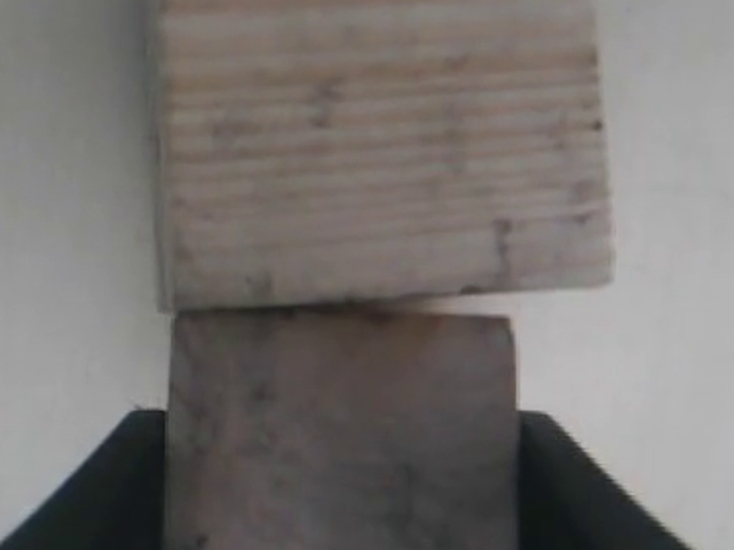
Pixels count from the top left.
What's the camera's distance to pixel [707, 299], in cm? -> It's about 17 centimetres away.
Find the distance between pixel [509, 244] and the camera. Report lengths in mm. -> About 104 millimetres from the camera.
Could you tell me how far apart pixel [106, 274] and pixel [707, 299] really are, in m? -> The distance is about 0.10 metres.
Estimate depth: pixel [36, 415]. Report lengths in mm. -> Looks like 144 millimetres.
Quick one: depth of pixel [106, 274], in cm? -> Looks like 15 centimetres.
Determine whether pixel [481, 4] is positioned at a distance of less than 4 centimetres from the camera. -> no
